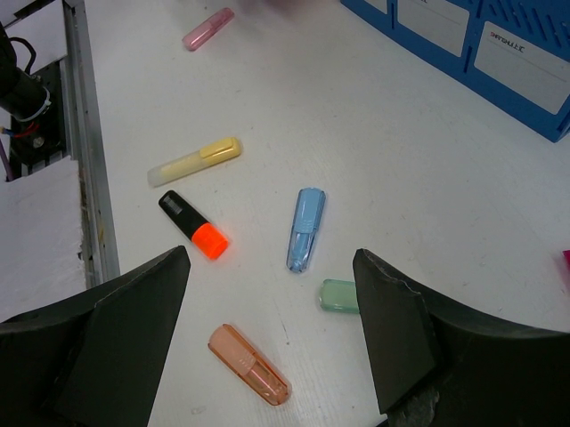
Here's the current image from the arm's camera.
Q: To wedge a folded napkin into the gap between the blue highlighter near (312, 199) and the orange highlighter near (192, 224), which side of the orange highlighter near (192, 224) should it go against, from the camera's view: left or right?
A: right
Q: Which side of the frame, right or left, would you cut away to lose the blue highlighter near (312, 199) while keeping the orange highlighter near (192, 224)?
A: right
